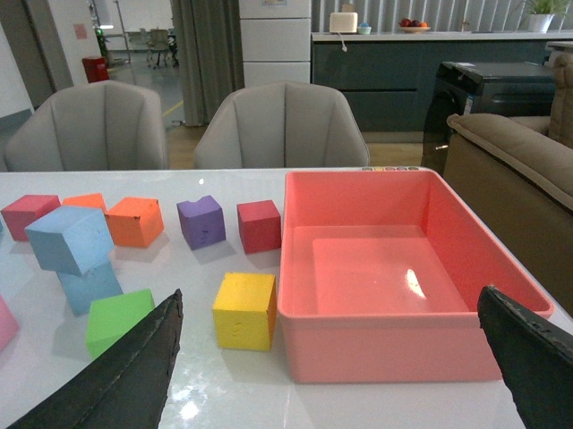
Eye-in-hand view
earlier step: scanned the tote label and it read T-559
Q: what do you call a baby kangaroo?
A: a joey
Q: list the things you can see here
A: there are colored blocks, a plastic bin, a table, grey chairs, a brown padded seat, cabinets, a counter with a plant and a bowl of fruit, and two gripper fingers.
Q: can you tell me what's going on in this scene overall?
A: a table holds a bunch of colorful blocks and an empty plastic bin, with two dark gripper fingers reaching in from the bottom. behind it there are grey chairs, some cabinets with a countertop, and a brown sofa or armchair off to the right.
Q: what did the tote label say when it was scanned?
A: T-559
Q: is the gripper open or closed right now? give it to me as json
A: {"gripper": "open"}
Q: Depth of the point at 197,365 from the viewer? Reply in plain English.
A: The image puts the point at 197,365 at a depth of 15.4 inches.
